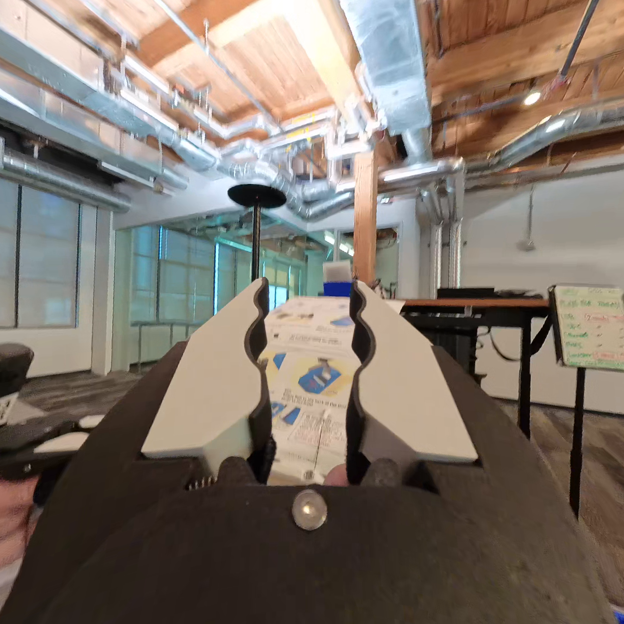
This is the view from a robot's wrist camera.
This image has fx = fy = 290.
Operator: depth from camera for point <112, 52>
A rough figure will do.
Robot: The camera is separated from point <112, 52> by 263 centimeters.
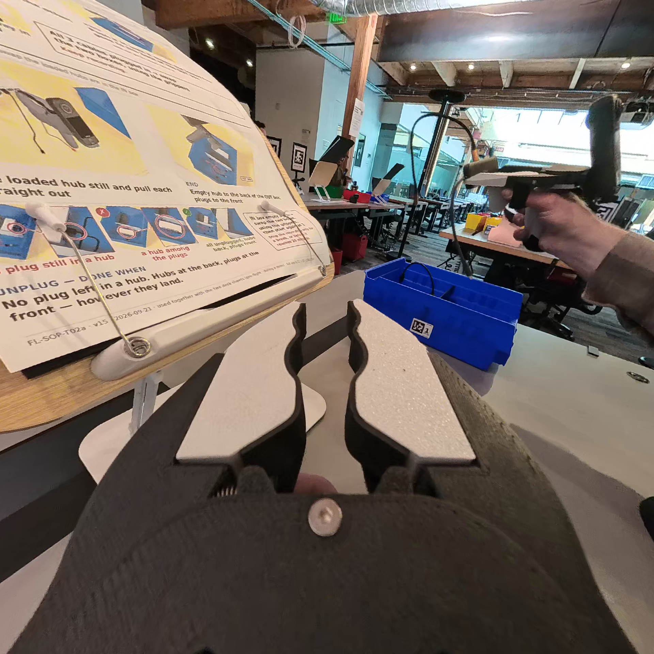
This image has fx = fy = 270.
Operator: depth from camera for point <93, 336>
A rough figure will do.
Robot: The camera is separated from point <93, 336> by 14 centimeters.
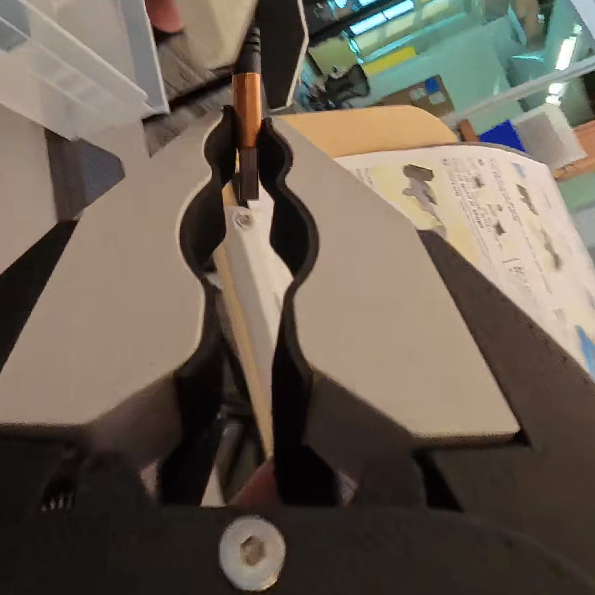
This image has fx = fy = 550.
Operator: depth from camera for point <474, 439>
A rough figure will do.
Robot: The camera is separated from point <474, 439> by 7 centimeters.
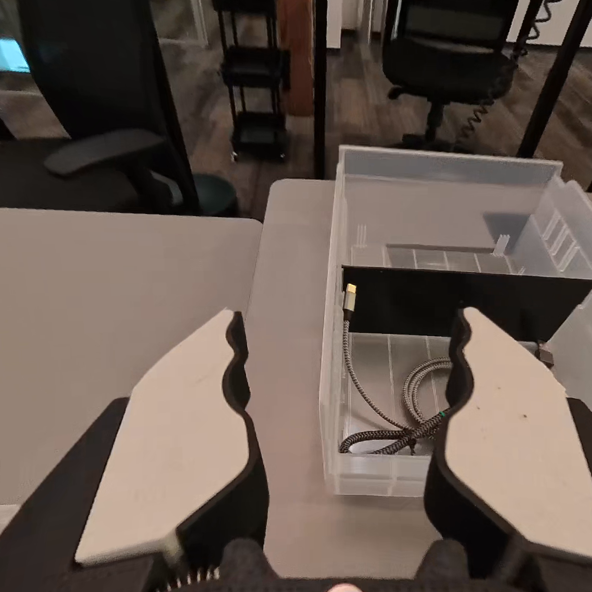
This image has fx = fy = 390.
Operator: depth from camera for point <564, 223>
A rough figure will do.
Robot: The camera is separated from point <564, 223> by 32 centimeters.
